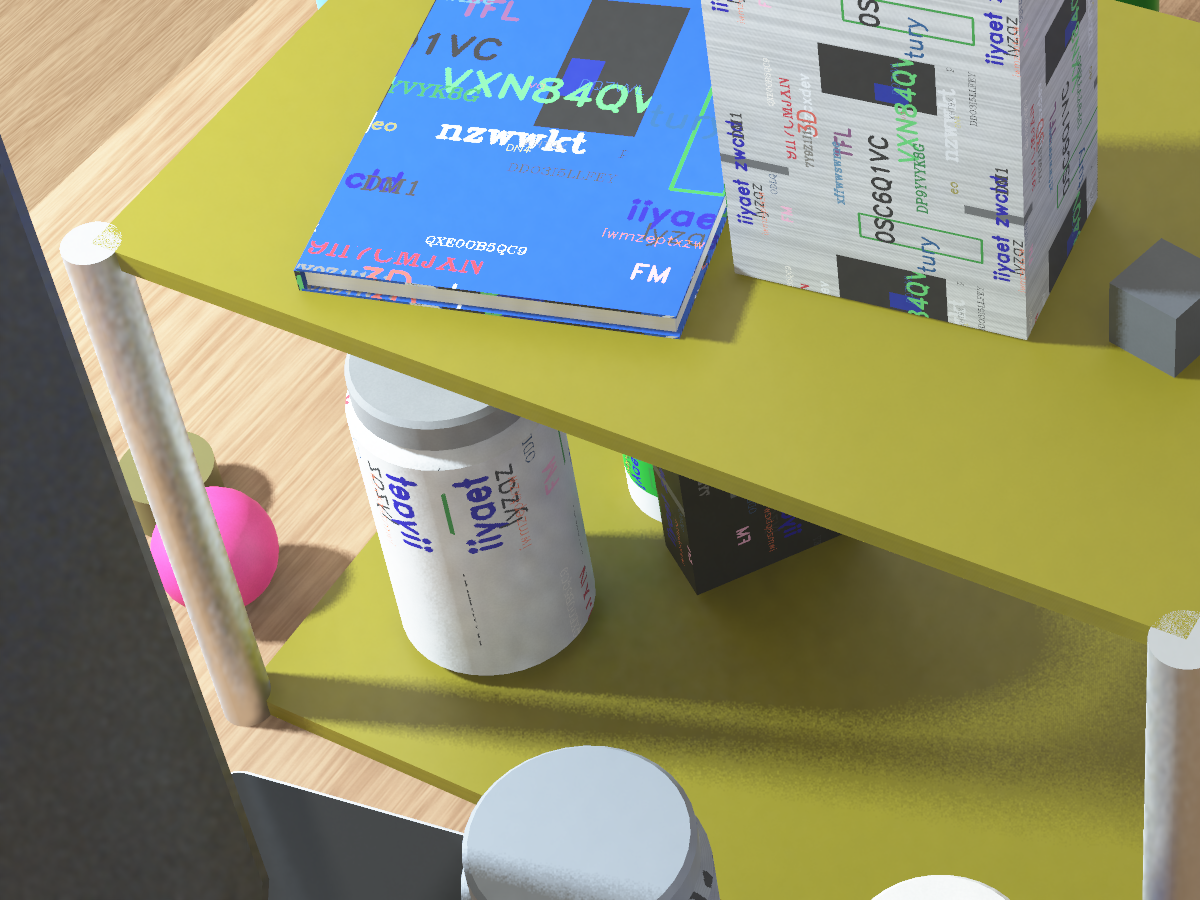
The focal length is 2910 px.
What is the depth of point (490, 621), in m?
1.085
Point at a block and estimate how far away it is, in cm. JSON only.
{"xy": [1158, 308], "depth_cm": 83.9}
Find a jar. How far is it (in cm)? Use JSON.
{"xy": [471, 522], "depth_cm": 104.5}
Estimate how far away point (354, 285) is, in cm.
91.9
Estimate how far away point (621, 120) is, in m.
0.947
